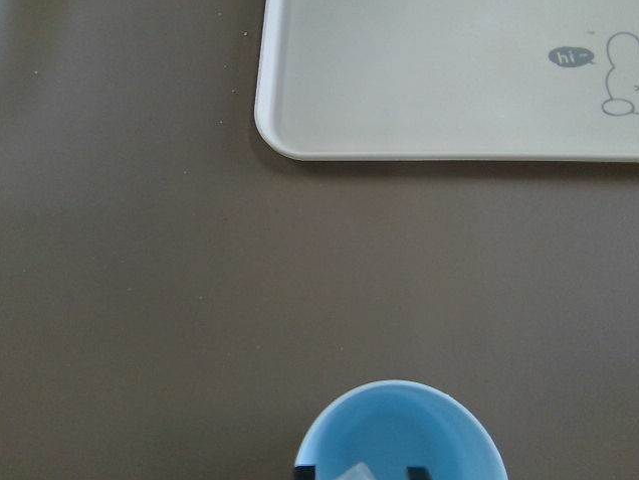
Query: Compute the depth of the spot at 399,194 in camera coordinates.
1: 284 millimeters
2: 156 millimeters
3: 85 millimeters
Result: 1
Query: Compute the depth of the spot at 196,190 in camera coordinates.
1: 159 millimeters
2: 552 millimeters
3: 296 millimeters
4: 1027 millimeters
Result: 3
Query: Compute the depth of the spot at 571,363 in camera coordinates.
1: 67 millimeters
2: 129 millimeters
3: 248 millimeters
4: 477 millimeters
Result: 3
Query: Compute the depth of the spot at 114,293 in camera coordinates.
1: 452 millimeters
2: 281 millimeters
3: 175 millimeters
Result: 2
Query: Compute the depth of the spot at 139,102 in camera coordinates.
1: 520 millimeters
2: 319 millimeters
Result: 2
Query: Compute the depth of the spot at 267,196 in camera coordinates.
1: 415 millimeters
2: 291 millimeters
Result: 2
